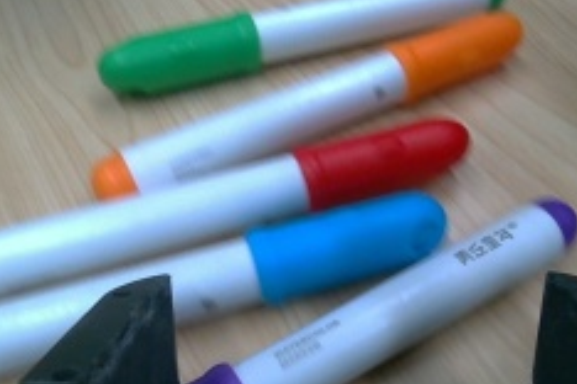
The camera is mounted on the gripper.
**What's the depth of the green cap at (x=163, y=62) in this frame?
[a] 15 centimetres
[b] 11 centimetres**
a

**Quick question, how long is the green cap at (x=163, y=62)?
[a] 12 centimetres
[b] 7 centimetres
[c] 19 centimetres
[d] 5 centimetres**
d

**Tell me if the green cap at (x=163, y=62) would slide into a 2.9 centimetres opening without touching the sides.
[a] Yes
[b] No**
a

